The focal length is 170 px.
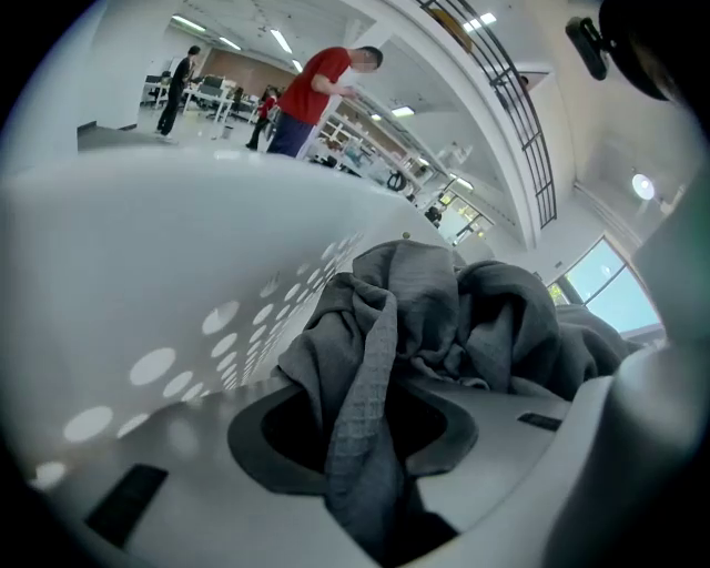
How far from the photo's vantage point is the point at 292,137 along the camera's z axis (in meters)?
0.951

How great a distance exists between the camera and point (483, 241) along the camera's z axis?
13.345 ft

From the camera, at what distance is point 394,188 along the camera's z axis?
1.244 metres

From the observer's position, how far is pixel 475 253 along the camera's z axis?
166.19 inches

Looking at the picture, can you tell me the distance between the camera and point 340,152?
1.877m

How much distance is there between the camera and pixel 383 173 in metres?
2.118

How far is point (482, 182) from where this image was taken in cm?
321.3

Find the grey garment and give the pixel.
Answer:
[372,377]
